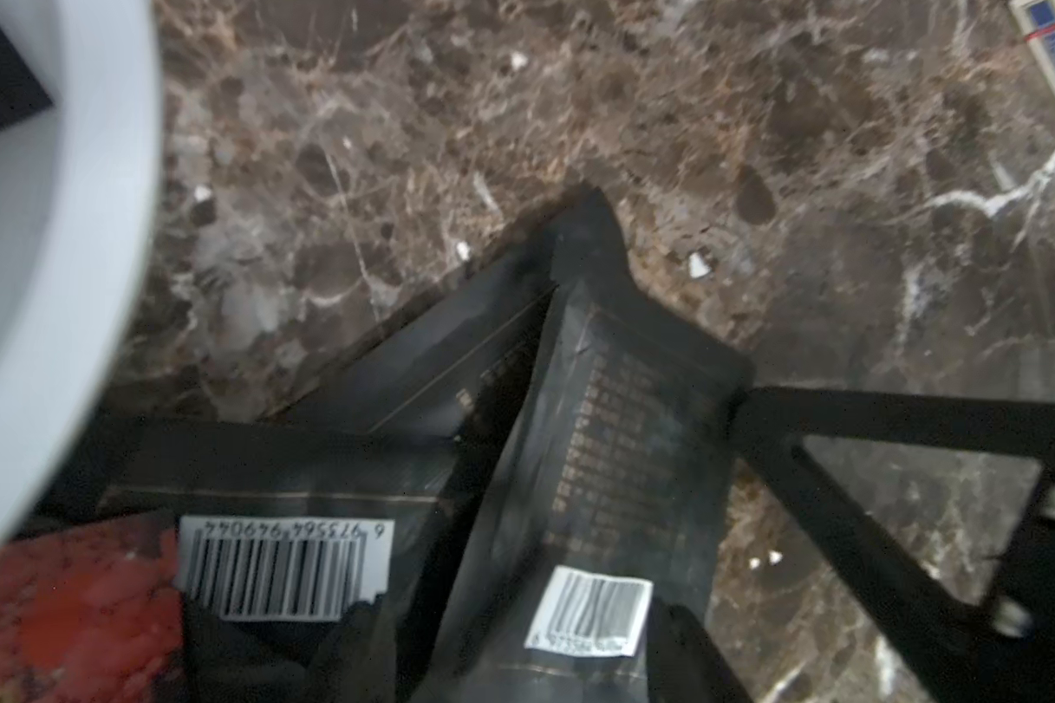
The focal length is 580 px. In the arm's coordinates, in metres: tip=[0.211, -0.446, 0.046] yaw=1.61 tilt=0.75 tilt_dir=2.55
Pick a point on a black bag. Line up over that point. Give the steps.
Black bag: at (598, 527)
Going straight down, the gripper lands at: (483, 590)
Error right in the picture: about 0.028 m
Error up in the picture: about 0.008 m
Picture right, in the arm's axes = (cos(yaw), sin(yaw)) = (cos(1.61), sin(1.61)) = (-0.039, 0.999)
Picture up, in the arm's axes = (-sin(yaw), cos(yaw)) = (-0.999, -0.039)
Move = error right * picture right + error up * picture up = 0.028 * (-0.039, 0.999) + 0.008 * (-0.999, -0.039) = (-0.009, 0.028) m
New position = tip + move = (0.211, -0.446) + (-0.009, 0.028) = (0.202, -0.418) m
Length of the move = sqrt((-0.009)^2 + 0.028^2) = 0.029 m
Already lined up (within 0.02 m)? 0.029 >= 0.02, so no
